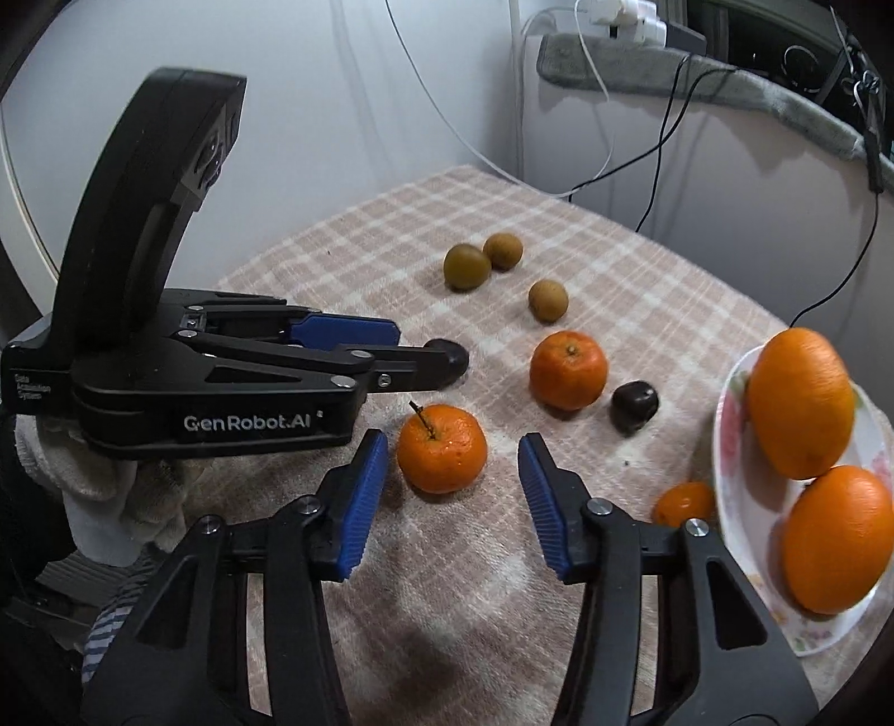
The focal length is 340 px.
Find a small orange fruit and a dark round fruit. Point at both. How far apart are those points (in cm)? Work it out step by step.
Small orange fruit: pixel (442, 444), depth: about 12.9 cm
Dark round fruit: pixel (635, 401), depth: about 14.6 cm
Difference in the image plane: about 9.2 cm
Depth difference = 14.6 - 12.9 = 1.7 cm
Total distance = sqrt(difference in the image plane^2 + depth difference^2) = sqrt(9.2^2 + 1.7^2) = 9.4 cm
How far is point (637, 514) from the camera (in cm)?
12.5
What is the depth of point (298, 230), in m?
0.332
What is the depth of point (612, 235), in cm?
26.7
